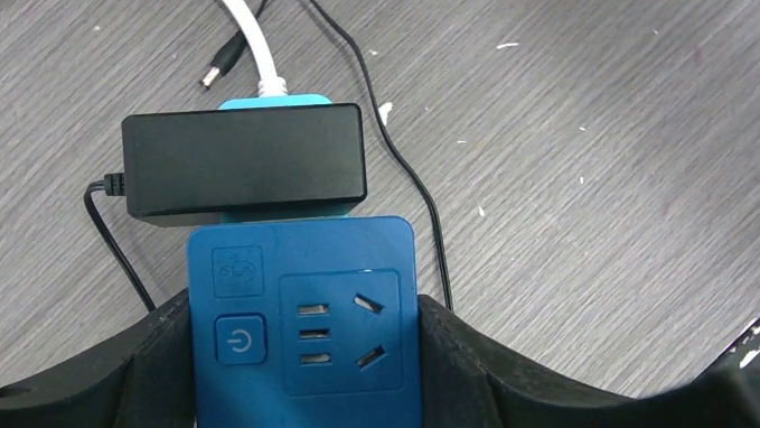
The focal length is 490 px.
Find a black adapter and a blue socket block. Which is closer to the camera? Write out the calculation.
Black adapter: pixel (253, 163), depth ≈ 14.6 cm
Blue socket block: pixel (302, 285), depth ≈ 12.5 cm
Comparison: 12.5 < 14.6
Answer: blue socket block
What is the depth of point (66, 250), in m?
0.212
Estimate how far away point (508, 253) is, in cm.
22.0
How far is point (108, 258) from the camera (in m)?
0.213
